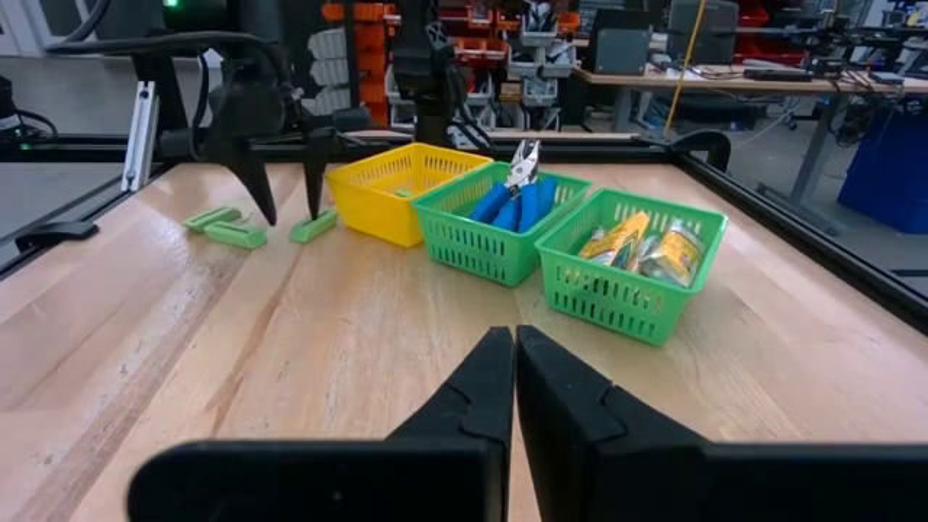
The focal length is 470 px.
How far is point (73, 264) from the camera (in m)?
0.411
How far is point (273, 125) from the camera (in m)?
0.380
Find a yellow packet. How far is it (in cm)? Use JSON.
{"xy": [611, 248], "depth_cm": 34.7}
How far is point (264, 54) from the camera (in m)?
0.382
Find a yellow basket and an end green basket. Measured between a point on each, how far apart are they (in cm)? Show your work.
Yellow basket: pixel (366, 205), depth ≈ 44.8 cm
End green basket: pixel (630, 303), depth ≈ 32.0 cm
Offset across the image ≈ 22.3 cm
Depth offset = 44.8 − 32.0 = 12.8 cm
Total distance = √(offset across the image² + depth offset²) = √(22.3² + 12.8²) = 25.7 cm
